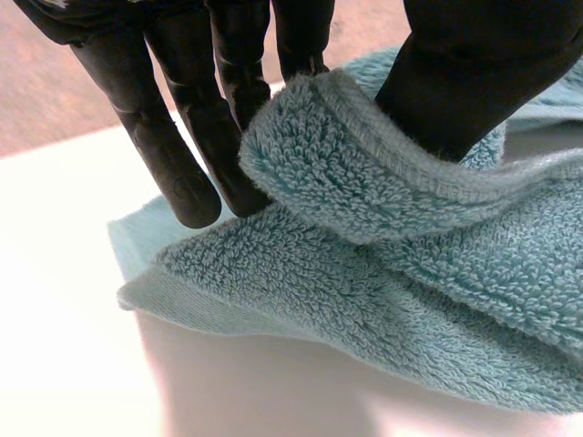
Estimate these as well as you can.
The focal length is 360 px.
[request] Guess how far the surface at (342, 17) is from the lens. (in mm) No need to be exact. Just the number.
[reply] 676
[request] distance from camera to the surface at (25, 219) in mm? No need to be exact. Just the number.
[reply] 426
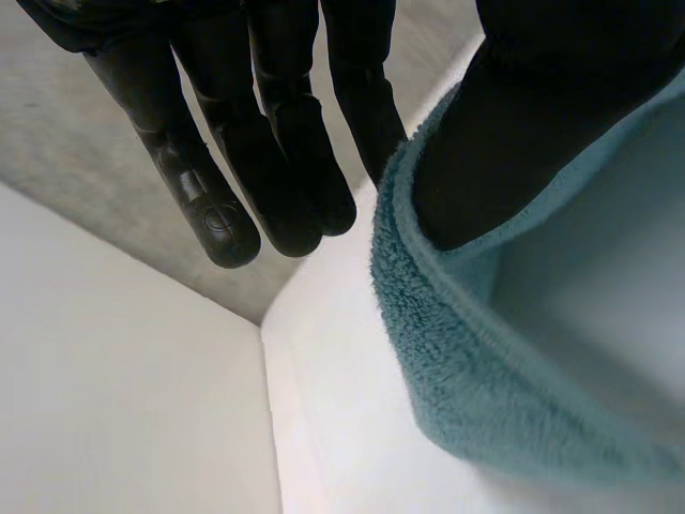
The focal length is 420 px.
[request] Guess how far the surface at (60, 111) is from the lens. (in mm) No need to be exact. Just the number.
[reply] 599
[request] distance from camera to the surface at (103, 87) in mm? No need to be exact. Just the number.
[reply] 601
